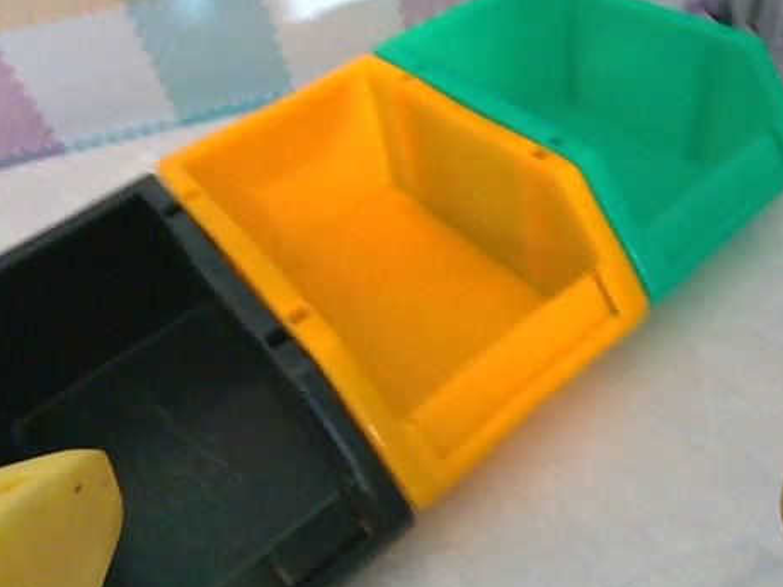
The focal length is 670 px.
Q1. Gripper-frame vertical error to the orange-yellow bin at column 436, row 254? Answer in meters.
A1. 0.090 m down

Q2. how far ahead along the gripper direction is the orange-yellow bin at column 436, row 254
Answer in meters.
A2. 0.234 m

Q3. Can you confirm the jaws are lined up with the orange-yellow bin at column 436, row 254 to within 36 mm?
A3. No

